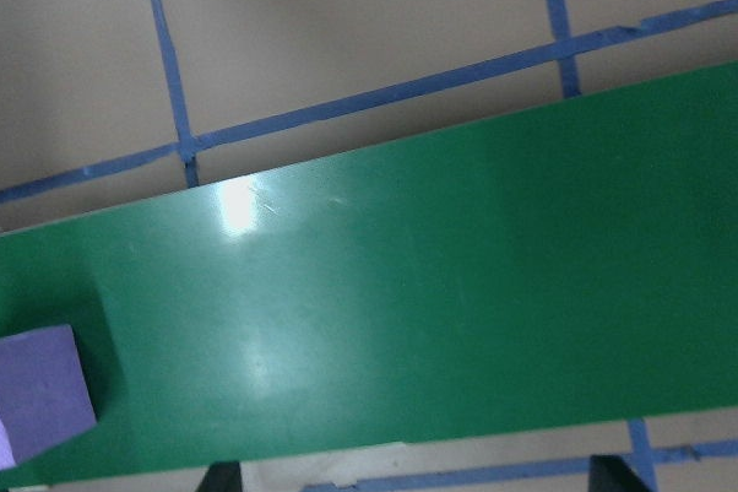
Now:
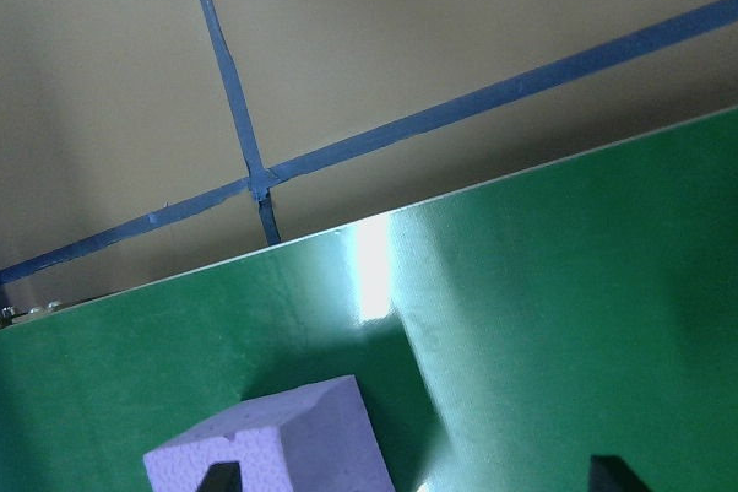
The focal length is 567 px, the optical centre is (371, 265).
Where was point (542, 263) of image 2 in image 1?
[395, 207]
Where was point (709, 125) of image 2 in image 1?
[501, 122]
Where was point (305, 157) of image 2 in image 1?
[228, 130]
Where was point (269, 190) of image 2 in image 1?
[194, 154]
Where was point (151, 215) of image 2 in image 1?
[85, 168]
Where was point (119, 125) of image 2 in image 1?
[63, 89]
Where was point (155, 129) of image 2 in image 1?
[97, 95]
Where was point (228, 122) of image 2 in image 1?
[164, 95]
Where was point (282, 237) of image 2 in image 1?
hidden
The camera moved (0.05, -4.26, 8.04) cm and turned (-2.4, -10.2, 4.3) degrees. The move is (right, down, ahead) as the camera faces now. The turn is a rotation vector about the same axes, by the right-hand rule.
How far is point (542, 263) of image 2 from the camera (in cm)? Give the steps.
Match in image 1: (395, 207)
Lens distortion: small
Corrected for the turn = (395, 207) rotated by (2.4, 10.2, -4.3) degrees = (493, 176)
Disparity in y = 176 - 263 = -87 px
Pixels from centre = 176 - 265 = -89 px
Depth = (focal length × move down - pixels from centre × move ahead) / disparity = (567 × (-4.26) - (-89) × 8.04) / (-87) = (-2415.42 - (-715.56)) / (-87) = -1699.86 / (-87) = 19.5 cm
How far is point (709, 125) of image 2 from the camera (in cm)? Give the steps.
Match in image 1: (501, 122)
Lens distortion: small
Corrected for the turn = (501, 122) rotated by (2.4, 10.2, -4.3) degrees = (602, 73)
Disparity in x = 602 - 709 = -107 px
Pixels from centre = 602 - 371 = 231 px
Depth = (focal length × move right - pixels from centre × move ahead) / disparity = (567 × 0.05 - 231 × 8.04) / (-107) = (28.35 - 1857.24) / (-107) = -1828.89 / (-107) = 17.1 cm
